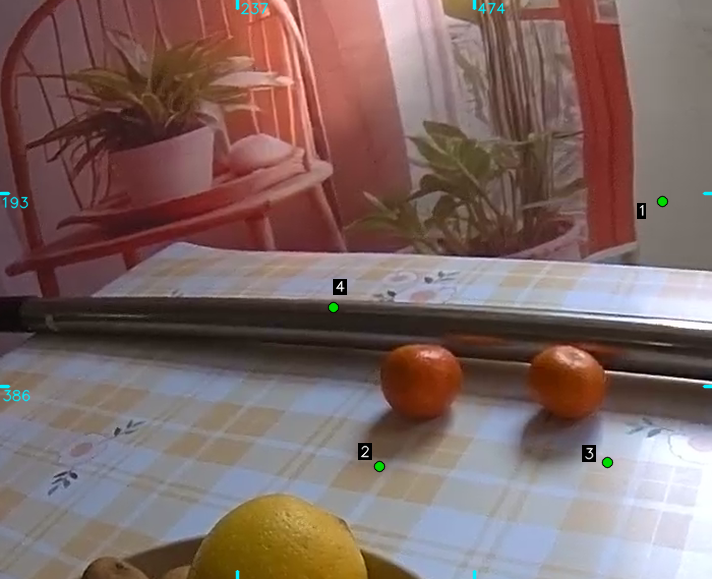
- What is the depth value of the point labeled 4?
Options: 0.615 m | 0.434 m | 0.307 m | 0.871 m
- 0.434 m
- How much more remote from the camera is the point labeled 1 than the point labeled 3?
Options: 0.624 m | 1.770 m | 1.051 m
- 1.051 m
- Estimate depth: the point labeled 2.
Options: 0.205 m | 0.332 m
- 0.332 m
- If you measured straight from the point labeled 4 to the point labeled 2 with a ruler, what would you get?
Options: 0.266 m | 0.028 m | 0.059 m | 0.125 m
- 0.125 m
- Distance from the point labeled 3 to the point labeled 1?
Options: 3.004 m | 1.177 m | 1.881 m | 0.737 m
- 1.177 m
